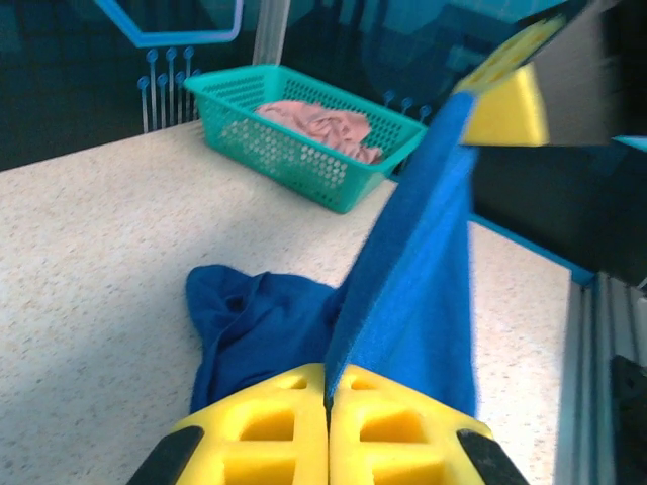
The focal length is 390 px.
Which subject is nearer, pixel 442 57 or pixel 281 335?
pixel 281 335

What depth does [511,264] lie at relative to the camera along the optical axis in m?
0.607

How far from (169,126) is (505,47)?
0.632m

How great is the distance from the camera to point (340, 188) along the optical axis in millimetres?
568

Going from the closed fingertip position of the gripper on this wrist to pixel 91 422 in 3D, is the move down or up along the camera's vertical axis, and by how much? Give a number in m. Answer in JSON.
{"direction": "down", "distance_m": 0.103}

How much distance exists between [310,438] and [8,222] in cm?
51.2

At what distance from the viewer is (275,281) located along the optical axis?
40.4 cm

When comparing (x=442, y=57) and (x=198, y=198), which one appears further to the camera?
(x=442, y=57)

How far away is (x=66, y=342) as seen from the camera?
1.119 ft

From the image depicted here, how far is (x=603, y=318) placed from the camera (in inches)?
21.82

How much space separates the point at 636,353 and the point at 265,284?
1.627 feet

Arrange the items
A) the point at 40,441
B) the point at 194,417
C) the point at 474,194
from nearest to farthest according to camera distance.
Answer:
the point at 194,417
the point at 40,441
the point at 474,194

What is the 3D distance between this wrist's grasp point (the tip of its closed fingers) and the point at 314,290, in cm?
30.8

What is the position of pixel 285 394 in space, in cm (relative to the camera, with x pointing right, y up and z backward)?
(-0.7, -2.9, -7.4)

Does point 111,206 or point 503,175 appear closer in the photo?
point 111,206

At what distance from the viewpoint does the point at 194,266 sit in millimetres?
449

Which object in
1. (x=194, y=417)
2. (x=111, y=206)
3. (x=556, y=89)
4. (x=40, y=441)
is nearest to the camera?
(x=194, y=417)

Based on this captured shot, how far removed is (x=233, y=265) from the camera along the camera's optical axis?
465mm

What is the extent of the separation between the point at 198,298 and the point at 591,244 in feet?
2.077

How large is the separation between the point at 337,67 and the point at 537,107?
2.140ft

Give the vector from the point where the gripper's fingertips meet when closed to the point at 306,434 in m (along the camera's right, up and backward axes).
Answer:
(-0.004, 0.004, 0.031)

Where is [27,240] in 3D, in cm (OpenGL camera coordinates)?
(-31.8, 0.1, -41.9)

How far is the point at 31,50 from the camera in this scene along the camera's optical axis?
0.463 metres

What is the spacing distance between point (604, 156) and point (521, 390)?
0.400 meters

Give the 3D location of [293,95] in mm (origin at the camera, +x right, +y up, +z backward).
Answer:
(-59, 293, -784)

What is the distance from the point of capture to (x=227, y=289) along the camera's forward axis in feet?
1.353

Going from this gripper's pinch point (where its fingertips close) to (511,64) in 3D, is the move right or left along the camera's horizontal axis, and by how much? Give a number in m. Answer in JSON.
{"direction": "right", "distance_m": 0.082}
